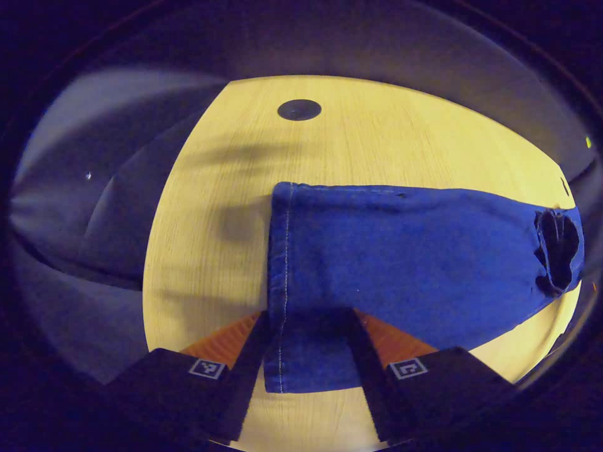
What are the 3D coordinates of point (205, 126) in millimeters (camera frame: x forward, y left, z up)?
(214, 128, 150)

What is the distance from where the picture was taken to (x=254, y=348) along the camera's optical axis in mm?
97

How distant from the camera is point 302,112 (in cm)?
21.5

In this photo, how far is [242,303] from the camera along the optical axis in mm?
147

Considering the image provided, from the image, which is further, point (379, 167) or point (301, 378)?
point (379, 167)

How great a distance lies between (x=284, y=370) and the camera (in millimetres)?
119

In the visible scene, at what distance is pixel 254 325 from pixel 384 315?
10.0cm

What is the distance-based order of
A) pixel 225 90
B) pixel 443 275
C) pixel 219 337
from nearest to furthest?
pixel 219 337
pixel 443 275
pixel 225 90

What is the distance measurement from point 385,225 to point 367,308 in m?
0.081

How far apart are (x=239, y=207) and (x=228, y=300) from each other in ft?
0.303

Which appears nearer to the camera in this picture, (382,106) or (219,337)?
(219,337)

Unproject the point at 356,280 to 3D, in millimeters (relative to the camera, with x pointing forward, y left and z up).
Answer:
(146, -42, -48)

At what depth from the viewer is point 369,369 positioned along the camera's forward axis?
0.237ft

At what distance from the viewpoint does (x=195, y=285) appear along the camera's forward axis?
15.1cm

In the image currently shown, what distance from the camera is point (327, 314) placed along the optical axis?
0.450 feet

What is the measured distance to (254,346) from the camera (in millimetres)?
98

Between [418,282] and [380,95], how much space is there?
0.299 m

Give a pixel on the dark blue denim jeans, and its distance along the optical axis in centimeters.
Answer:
(410, 257), 15.2 centimeters
